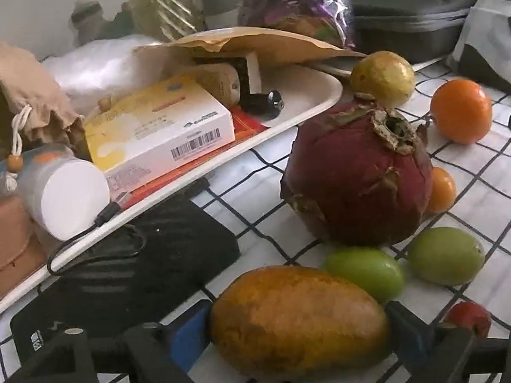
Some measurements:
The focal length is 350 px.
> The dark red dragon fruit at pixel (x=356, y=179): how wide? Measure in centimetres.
7.0 cm
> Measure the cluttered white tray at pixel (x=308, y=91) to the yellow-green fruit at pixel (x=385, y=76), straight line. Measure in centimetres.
8.0 cm
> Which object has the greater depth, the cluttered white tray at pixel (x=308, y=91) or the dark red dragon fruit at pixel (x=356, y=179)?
the cluttered white tray
